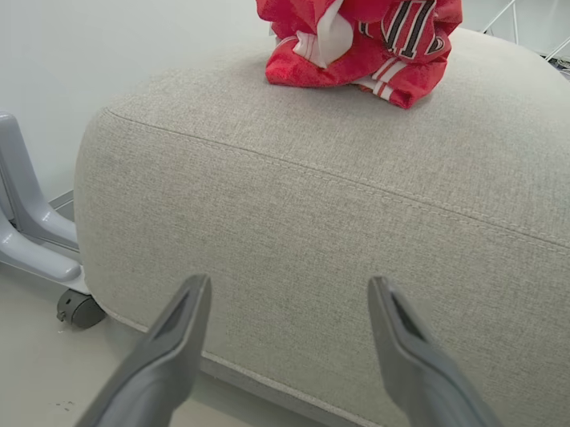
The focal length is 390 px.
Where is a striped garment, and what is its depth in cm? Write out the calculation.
Pixel: (361, 39)
Opposite edges: (274, 50), (450, 50)
Size in the image = 450 - 274 = 176 px
True size ≈ 14.7 cm
Depth = focal length × true size / size in the image = 390 × 14.7 / 176 = 32.6 cm
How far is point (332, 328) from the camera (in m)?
0.302
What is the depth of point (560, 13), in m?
2.318
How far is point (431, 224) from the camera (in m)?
0.260
